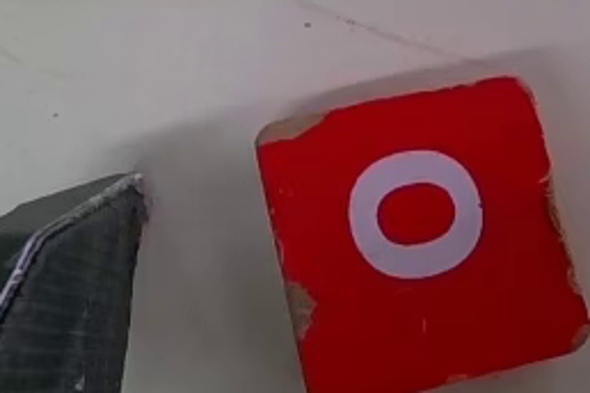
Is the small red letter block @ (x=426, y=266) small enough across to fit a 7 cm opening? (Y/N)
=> Y
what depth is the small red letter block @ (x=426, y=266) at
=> Around 0.092 m.
